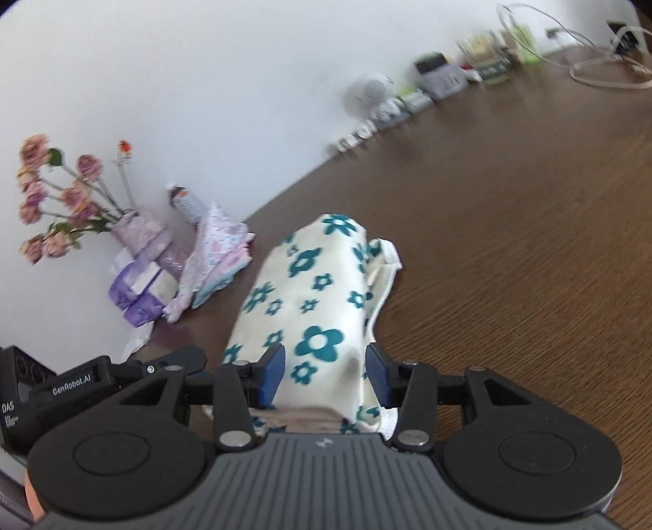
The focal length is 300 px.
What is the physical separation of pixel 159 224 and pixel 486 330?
797mm

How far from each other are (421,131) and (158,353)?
63.1 centimetres

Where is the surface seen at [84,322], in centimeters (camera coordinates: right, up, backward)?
(-102.5, -19.6, -97.8)

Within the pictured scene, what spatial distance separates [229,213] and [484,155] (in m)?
0.65

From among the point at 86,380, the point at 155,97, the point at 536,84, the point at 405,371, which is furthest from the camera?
the point at 155,97

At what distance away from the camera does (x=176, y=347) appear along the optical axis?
1.515 ft

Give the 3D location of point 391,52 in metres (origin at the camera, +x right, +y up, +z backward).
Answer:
(0.156, 0.531, -0.568)

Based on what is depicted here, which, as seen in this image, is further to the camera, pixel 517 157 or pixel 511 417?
pixel 517 157

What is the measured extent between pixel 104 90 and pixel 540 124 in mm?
953

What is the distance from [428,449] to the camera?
0.05m

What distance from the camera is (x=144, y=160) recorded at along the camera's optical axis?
26.24 inches

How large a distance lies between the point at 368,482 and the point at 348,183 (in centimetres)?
49.2

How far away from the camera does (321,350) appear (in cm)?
16.8

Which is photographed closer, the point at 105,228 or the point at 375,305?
the point at 375,305

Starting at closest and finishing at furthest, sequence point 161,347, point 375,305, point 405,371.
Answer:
point 405,371 < point 375,305 < point 161,347

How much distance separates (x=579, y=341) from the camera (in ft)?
0.40

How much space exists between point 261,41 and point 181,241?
574 millimetres

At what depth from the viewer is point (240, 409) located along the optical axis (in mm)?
66

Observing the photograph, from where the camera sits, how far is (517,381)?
13.5cm

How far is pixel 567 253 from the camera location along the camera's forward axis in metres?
0.16

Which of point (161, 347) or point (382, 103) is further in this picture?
point (382, 103)

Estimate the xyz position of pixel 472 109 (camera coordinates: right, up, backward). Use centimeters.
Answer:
(24.9, 28.4, -42.1)

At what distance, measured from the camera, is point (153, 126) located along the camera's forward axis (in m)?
0.62
